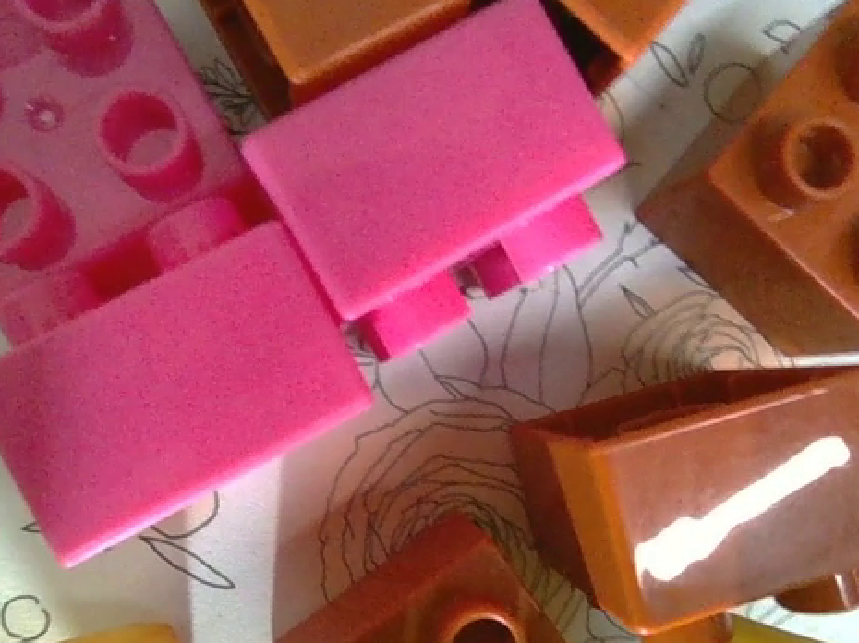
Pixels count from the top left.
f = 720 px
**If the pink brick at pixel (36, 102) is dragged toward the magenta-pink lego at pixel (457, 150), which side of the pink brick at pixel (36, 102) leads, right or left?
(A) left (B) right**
(B)

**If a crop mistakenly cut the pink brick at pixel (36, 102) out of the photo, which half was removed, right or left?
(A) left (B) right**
(A)

